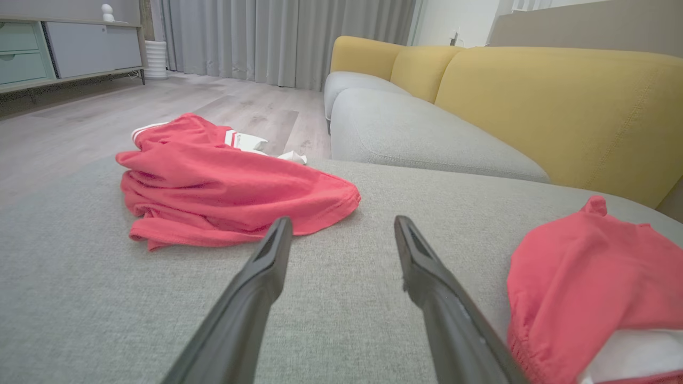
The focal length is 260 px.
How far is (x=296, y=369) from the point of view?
15.0 centimetres

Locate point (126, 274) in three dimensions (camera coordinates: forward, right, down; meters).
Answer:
(0.184, -0.156, 0.051)

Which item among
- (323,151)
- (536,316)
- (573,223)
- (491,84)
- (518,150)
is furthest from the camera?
(323,151)

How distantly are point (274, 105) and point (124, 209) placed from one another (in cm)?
231.4

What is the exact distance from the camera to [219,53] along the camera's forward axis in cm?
320.6

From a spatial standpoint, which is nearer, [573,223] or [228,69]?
[573,223]

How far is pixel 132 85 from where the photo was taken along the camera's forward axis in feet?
7.591

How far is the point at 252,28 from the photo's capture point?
3.100 metres

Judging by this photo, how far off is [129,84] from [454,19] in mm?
2902

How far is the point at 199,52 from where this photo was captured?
317.6cm

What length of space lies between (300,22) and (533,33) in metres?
2.701

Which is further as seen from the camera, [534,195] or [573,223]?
[534,195]

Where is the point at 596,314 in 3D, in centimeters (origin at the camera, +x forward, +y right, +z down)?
(15.4, 15.8, 6.9)

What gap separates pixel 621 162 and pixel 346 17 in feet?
11.012

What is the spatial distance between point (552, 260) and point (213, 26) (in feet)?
13.064

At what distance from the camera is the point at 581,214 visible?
266 millimetres

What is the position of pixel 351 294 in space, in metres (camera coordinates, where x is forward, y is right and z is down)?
(0.196, 0.008, 0.068)

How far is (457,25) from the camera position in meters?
2.031

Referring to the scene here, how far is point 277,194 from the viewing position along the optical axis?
0.242m

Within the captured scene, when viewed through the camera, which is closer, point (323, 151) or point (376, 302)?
point (376, 302)

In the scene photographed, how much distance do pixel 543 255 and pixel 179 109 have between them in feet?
7.269

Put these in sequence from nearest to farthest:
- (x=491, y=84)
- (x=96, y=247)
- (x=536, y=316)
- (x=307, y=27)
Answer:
(x=536, y=316) < (x=96, y=247) < (x=491, y=84) < (x=307, y=27)

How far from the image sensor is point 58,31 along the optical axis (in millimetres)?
1438
